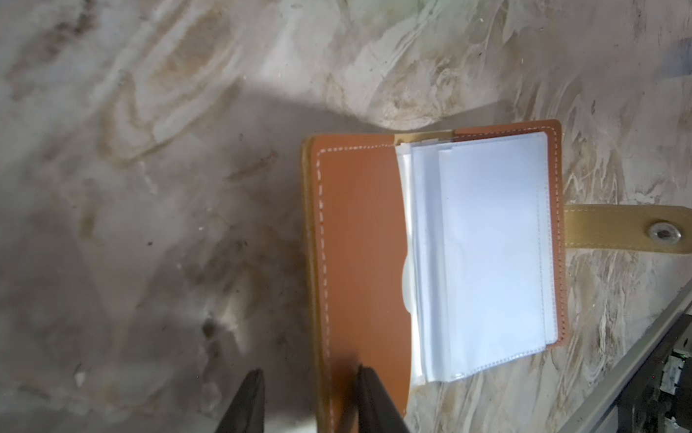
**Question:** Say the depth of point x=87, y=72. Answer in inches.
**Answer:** Somewhere near 2.9 in.

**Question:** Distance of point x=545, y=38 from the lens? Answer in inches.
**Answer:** The depth is 8.1 in.

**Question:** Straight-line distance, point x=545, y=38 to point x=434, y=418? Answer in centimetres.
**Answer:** Estimated: 20.7 cm.

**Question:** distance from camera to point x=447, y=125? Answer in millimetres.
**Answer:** Somewhere near 158 mm.

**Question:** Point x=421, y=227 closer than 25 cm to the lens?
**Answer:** yes

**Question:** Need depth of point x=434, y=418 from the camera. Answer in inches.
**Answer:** I'd estimate 6.6 in.

